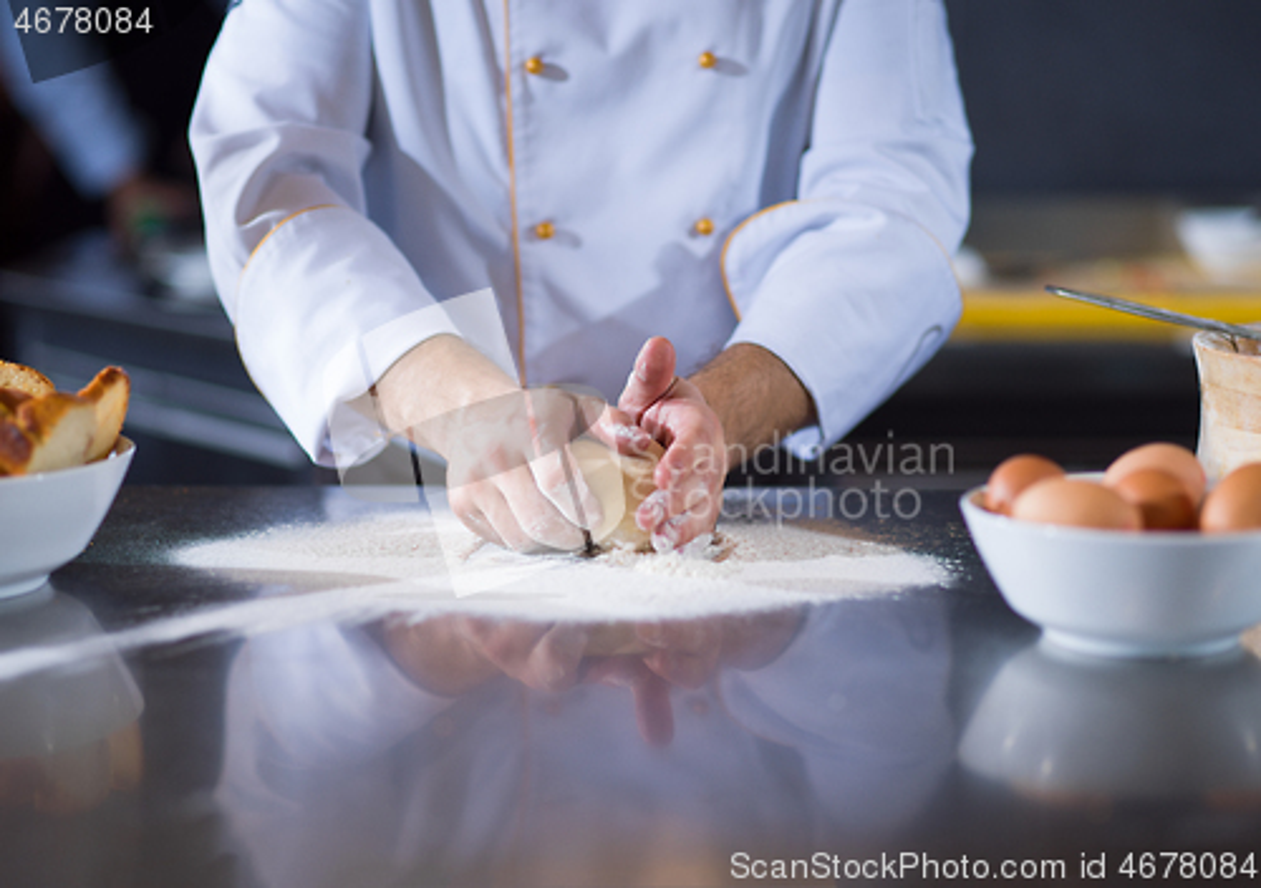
hey which is further back, point (x=669, y=223) or the dough ball located at (x=619, y=490)
Point (x=669, y=223)
What distance is the brown egg located at (x=1075, y=505) from the camera at? I need it in cm. No need to be exact.
75 centimetres
In this image, which is closer: point (x=445, y=397) or point (x=886, y=253)?
Point (x=445, y=397)
